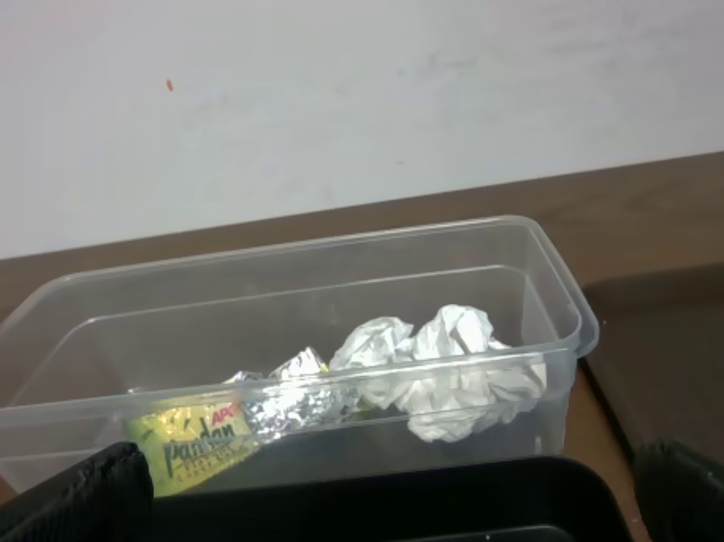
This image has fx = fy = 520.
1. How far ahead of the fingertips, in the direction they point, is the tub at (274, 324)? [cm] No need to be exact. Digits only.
23
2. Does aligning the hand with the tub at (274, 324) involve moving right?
nope
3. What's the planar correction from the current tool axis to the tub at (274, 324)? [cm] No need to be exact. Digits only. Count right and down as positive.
-8, 11
